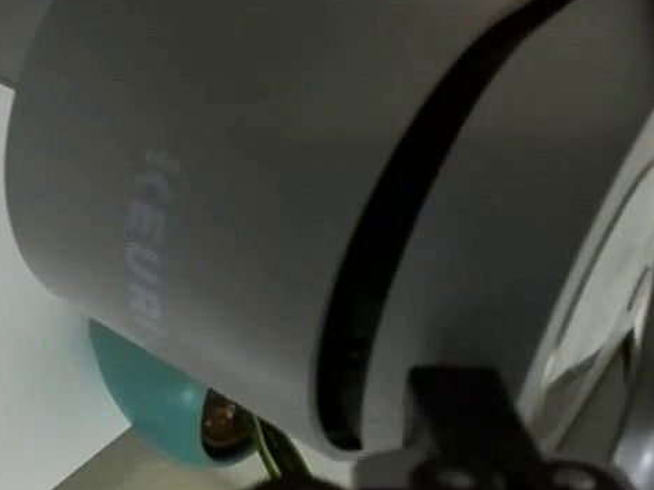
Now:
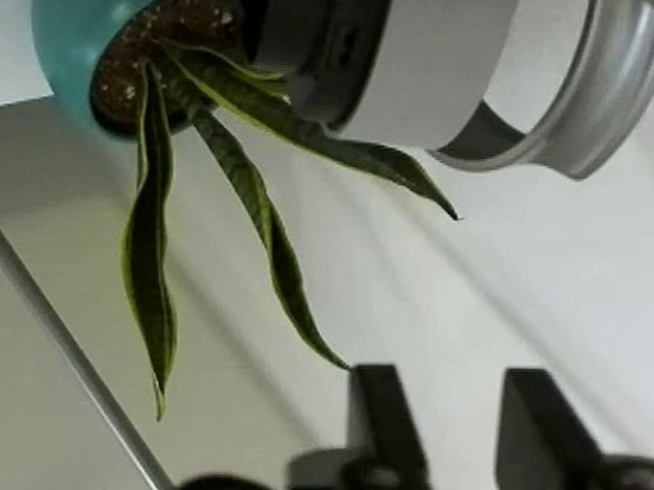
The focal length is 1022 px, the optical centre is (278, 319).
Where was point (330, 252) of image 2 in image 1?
hidden
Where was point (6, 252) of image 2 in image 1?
out of view
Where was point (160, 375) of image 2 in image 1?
out of view
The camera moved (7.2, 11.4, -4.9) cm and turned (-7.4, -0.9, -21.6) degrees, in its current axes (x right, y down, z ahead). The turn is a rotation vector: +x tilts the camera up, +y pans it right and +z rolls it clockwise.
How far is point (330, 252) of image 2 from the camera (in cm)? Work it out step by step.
Same point in image 1: hidden, so can't triangulate
Depth by eye: about 107.0 cm
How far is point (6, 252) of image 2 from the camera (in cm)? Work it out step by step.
Same point in image 1: out of view, so can't triangulate
Depth by eye: about 82.7 cm
